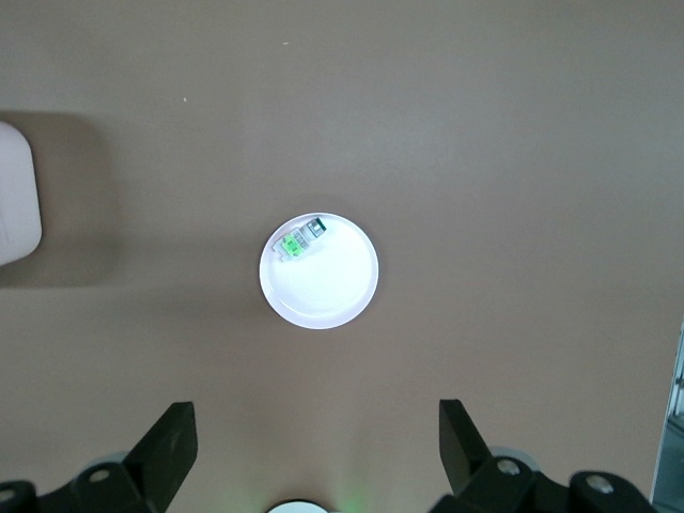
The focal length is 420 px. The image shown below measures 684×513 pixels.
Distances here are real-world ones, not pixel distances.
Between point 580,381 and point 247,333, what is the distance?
0.59 metres

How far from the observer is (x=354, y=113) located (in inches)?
24.43

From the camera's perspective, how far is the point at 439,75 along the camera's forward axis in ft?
2.03

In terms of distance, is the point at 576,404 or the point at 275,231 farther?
the point at 576,404

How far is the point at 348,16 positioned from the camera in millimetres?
595

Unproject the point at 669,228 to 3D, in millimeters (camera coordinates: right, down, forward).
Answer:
(545, -50, 687)

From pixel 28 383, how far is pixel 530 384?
2.756 ft

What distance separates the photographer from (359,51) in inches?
23.81

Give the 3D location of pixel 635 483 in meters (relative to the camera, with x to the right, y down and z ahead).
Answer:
(0.551, 0.427, 0.777)

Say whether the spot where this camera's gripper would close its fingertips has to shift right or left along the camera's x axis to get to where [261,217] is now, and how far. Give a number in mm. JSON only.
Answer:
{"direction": "left", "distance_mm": 117}

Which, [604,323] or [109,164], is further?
[604,323]

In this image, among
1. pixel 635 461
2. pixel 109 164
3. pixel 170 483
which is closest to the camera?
pixel 170 483

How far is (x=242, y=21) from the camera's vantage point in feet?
1.93

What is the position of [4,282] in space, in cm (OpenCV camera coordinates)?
(-52.2, 3.8, 63.0)

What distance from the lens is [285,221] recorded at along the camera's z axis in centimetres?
64.3

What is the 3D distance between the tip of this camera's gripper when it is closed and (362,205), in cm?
50.5

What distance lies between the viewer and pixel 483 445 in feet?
0.38

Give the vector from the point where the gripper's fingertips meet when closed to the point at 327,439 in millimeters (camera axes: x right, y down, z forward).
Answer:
(-18, 256, 552)

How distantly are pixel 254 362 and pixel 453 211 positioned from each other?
0.41 m

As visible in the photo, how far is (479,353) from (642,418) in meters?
0.35

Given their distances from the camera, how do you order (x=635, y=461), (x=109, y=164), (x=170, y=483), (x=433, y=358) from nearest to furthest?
(x=170, y=483) → (x=109, y=164) → (x=433, y=358) → (x=635, y=461)

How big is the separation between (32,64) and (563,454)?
1.07 metres

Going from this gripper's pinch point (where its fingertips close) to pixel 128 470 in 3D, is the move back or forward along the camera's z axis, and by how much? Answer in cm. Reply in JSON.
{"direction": "back", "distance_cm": 5.1}

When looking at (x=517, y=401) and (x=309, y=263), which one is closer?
(x=309, y=263)

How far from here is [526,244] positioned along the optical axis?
676 millimetres

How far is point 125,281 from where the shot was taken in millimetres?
642
